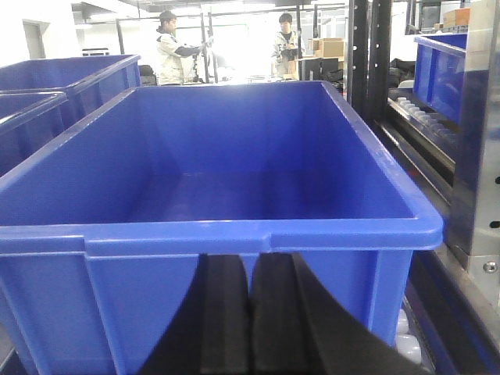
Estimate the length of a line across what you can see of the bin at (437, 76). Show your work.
Actual span ~ 20.5 cm
Edges: (434, 110), (441, 35)
Span in pixels = sqrt((441 - 434)**2 + (110 - 35)**2) = 75 px
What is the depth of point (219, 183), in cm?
69.3
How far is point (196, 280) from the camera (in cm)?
9.7
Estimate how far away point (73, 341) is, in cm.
31.7
